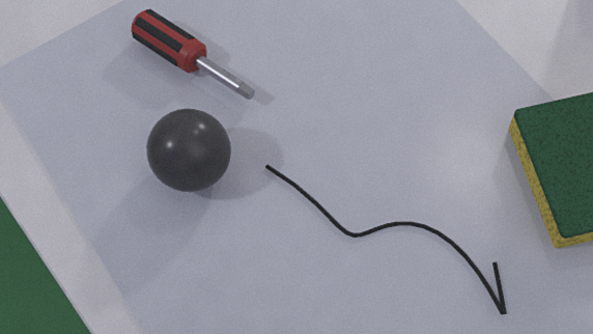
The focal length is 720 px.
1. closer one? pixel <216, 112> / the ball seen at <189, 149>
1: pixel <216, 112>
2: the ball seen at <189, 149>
2
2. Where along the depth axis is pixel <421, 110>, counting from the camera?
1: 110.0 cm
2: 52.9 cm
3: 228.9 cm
2
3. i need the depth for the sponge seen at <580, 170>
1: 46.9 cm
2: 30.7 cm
1
